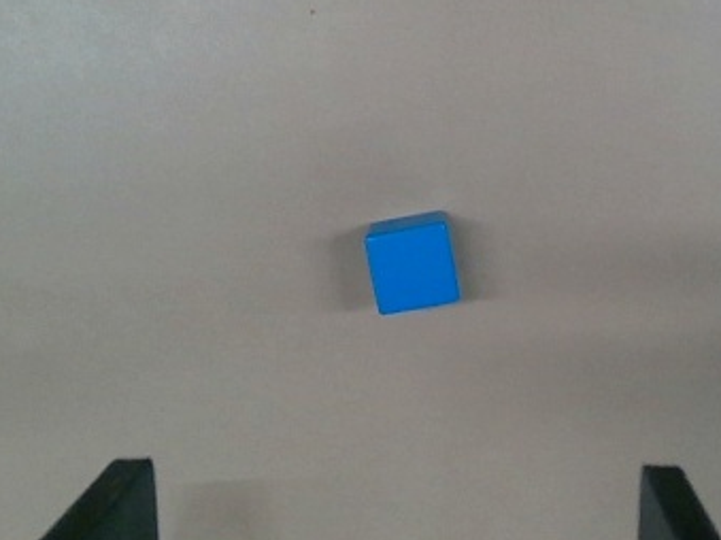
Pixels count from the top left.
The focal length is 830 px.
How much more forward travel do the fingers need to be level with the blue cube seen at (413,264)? 33.0 cm forward.
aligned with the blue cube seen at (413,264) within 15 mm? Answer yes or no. no
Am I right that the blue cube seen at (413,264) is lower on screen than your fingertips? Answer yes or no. No.
